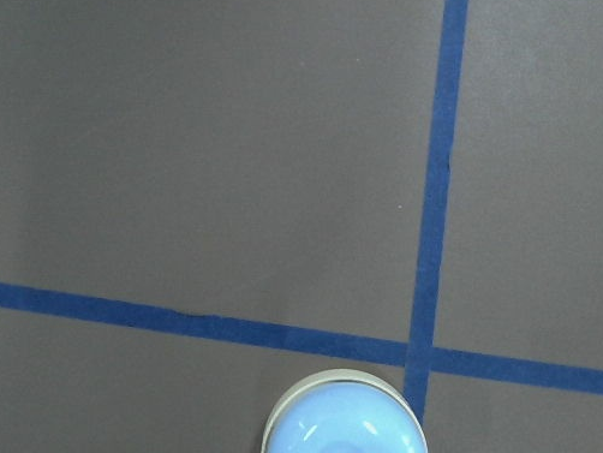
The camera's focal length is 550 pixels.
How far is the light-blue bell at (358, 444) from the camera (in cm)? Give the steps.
True size ~ 5.9 cm
Edges: (262, 444), (427, 444)
Size in the image = 427 - 262 = 165 px
Distance from the camera = focal length * true size / size in the image = 550 * 5.9 / 165 = 19.7 cm
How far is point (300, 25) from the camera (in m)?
0.233
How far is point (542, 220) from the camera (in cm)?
22.8
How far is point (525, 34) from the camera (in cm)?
23.2
